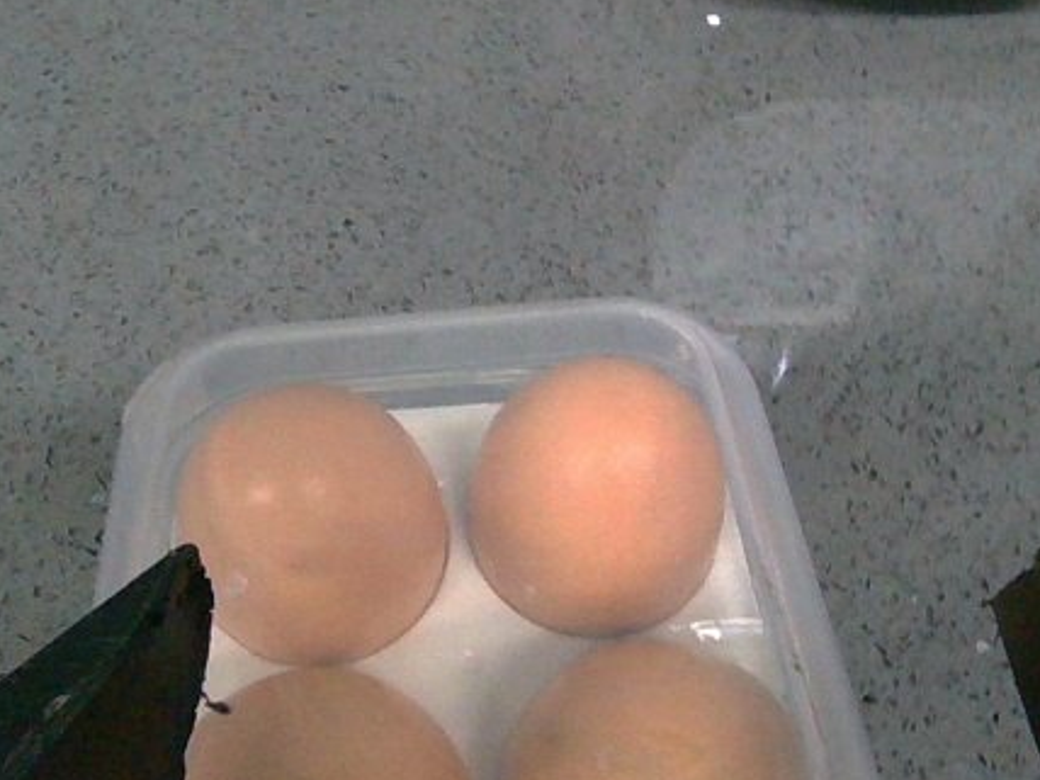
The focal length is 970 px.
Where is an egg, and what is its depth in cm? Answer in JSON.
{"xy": [312, 509], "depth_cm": 13.3}
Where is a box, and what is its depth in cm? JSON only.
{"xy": [475, 667], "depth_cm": 14.5}
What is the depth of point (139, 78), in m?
0.28
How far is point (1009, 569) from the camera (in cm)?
19.9
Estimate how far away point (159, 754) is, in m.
0.09
